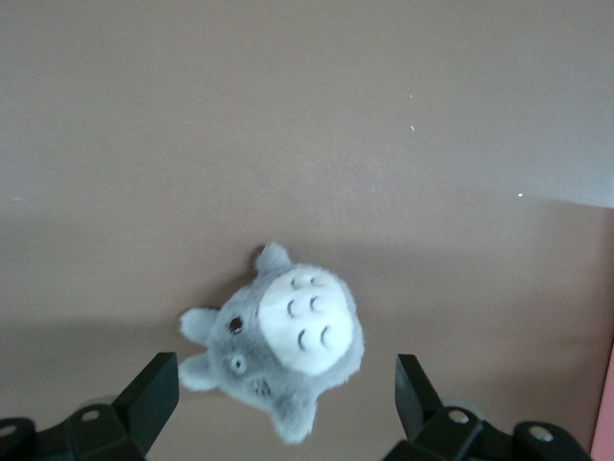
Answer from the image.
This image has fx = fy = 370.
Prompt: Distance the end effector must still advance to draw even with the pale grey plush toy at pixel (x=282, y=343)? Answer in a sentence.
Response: For the fingertips to be even with the pale grey plush toy at pixel (x=282, y=343), the arm must advance 0.019 m.

